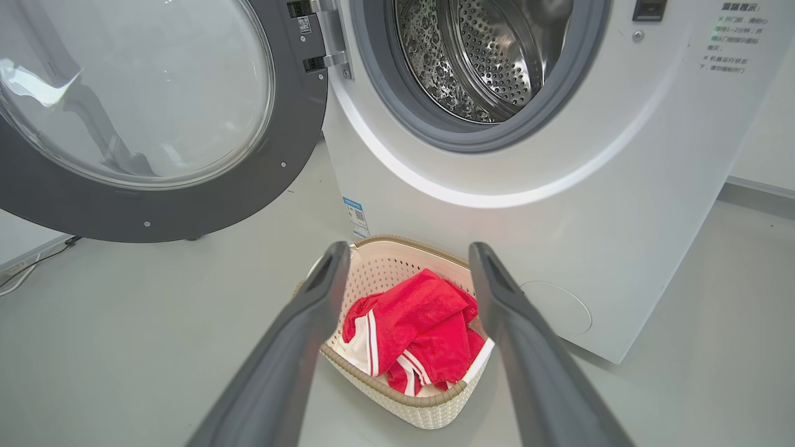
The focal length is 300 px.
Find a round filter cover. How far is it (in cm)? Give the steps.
Location: (558, 308)
Edges: (539, 280), (582, 334)
Span in the image = √((582 - 539)² + (334 - 280)²) = 69 px
True span ≈ 10.4 cm
Distance = focal length × true span / span in the image = 300 × 10.4 / 69 = 45.2 cm
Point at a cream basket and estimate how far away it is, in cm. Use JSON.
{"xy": [429, 406], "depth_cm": 34.3}
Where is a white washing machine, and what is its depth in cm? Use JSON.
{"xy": [621, 205], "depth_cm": 31.6}
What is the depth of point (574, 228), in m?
0.365
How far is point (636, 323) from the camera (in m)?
0.374
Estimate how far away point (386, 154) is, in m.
0.519
